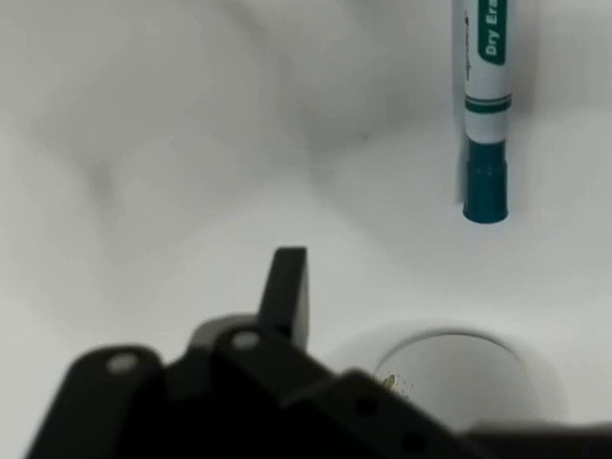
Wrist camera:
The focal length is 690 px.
| estimated depth of the mug at 460,376 | 29.0cm |
| estimated depth of pixel 607,82 | 24.9cm |
| estimated depth of the marker at 490,22 | 21.9cm |
| estimated depth of pixel 53,264 | 31.6cm |
| estimated depth of pixel 119,131 | 27.7cm |
| estimated depth of pixel 138,44 | 25.6cm |
